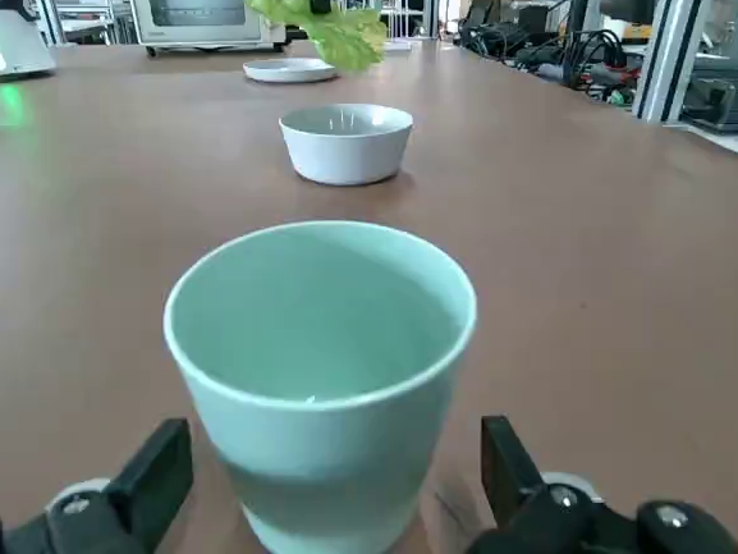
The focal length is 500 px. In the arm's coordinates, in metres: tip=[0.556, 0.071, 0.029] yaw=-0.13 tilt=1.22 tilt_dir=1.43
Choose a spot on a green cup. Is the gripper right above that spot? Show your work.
Green cup: at (320, 374)
Where the gripper would land: (342, 486)
Offset right in the picture: about -0.008 m
Offset up in the picture: about 0.023 m
Picture right, in the arm's axes = (cos(yaw), sin(yaw)) = (cos(-0.13), sin(-0.13)) = (0.992, -0.130)
Picture up, in the arm's axes = (-sin(yaw), cos(yaw)) = (0.130, 0.992)
Move = offset right * picture right + offset up * picture up = -0.008 * (0.992, -0.130) + 0.023 * (0.130, 0.992) = (-0.005, 0.024) m
New position = tip + move = (0.556, 0.071) + (-0.005, 0.024) = (0.551, 0.095) m
Distance to move = sqrt((-0.005)^2 + 0.024^2) = 0.025 m
Lined up (within 0.02 m)? 0.025 >= 0.02, so no
